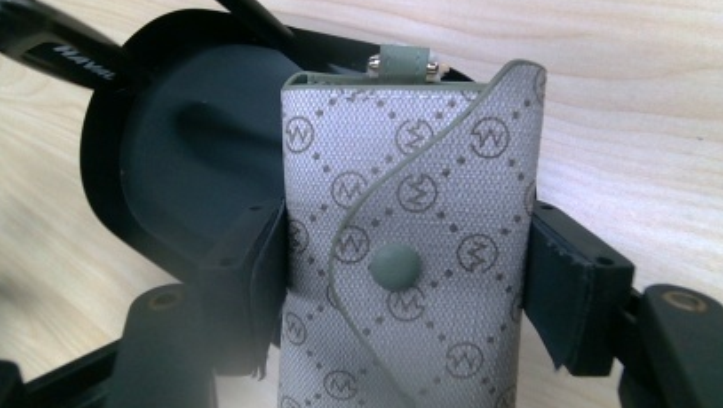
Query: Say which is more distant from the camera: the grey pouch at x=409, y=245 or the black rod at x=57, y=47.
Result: black rod
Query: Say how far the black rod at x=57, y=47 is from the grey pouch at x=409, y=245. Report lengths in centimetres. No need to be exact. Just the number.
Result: 23
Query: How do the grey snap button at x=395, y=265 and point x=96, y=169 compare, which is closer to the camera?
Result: grey snap button at x=395, y=265
